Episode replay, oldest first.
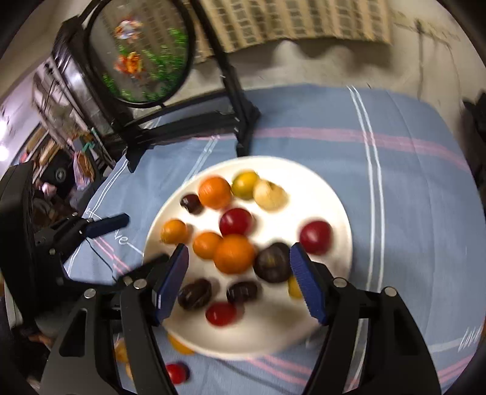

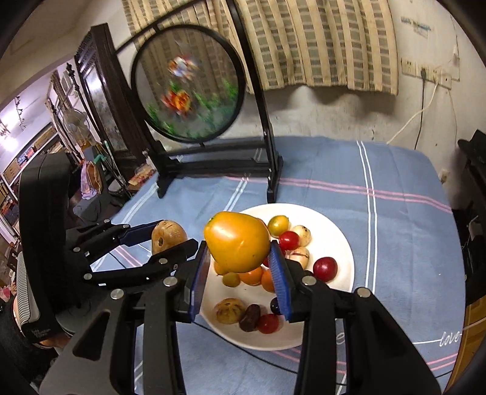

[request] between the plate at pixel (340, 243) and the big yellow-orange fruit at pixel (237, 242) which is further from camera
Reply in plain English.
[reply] Of the two, the plate at pixel (340, 243) and the big yellow-orange fruit at pixel (237, 242), the farther is the plate.
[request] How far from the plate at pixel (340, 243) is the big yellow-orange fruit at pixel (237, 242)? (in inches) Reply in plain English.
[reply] Measured point to point, the big yellow-orange fruit at pixel (237, 242) and the plate at pixel (340, 243) are 9.2 in apart.
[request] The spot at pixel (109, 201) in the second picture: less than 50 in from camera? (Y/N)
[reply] N
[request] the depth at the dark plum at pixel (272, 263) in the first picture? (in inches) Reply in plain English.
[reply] Seen from the camera, the dark plum at pixel (272, 263) in the first picture lies at a depth of 6.8 in.
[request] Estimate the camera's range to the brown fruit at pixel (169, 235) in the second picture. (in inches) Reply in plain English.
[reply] From where the picture was taken, the brown fruit at pixel (169, 235) in the second picture is about 6.5 in away.
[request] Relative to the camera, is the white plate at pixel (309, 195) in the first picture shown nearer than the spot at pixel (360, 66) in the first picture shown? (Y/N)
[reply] Y
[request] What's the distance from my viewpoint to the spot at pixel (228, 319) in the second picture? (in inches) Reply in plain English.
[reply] The spot at pixel (228, 319) in the second picture appears at a camera distance of 8.4 in.
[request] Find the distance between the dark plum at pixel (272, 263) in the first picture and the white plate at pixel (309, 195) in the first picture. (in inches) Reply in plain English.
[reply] The distance of the dark plum at pixel (272, 263) in the first picture from the white plate at pixel (309, 195) in the first picture is about 3.7 in.
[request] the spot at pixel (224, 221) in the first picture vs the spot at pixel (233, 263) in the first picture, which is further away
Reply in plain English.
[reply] Ranking the spot at pixel (224, 221) in the first picture and the spot at pixel (233, 263) in the first picture by depth, the farther comes out as the spot at pixel (224, 221) in the first picture.
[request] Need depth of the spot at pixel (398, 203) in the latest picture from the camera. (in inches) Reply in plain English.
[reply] The spot at pixel (398, 203) in the latest picture sits 10.9 in from the camera.
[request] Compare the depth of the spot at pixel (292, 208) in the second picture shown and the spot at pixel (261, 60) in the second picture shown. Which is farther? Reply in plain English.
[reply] Between the spot at pixel (292, 208) in the second picture shown and the spot at pixel (261, 60) in the second picture shown, the one lying at greater depth is the spot at pixel (261, 60) in the second picture shown.
